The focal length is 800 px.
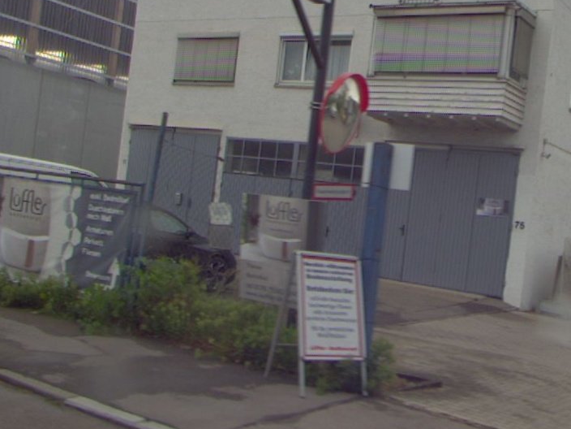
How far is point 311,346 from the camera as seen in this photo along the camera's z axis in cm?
657

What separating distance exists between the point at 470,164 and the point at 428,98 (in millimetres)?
1927

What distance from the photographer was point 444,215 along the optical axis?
19.5 metres

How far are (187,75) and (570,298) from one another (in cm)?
1321

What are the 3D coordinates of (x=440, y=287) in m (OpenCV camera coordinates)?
(3.85, 1.72, 19.43)

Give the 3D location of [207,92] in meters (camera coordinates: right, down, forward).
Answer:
(-2.25, -3.53, 24.65)

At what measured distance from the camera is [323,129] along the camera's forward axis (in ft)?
25.4

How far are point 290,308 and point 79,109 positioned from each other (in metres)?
31.1

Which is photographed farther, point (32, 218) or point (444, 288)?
point (444, 288)

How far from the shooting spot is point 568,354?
12.3 metres

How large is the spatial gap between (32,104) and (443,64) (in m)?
21.8

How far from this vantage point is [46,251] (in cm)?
984

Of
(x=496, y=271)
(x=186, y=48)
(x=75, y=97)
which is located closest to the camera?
(x=496, y=271)

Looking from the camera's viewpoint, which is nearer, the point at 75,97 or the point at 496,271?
the point at 496,271

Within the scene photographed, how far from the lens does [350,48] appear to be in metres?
22.3

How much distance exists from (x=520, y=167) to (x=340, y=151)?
37.7 feet

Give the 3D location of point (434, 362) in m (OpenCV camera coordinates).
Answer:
(1.87, 1.78, 9.78)

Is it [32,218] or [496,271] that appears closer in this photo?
[32,218]

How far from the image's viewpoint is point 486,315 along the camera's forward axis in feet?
53.8

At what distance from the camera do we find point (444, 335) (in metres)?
13.0

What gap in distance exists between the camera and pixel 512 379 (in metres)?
9.08

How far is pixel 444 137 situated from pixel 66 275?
1226 cm

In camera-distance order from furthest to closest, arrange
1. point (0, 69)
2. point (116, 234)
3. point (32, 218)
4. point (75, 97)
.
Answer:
point (75, 97)
point (0, 69)
point (32, 218)
point (116, 234)
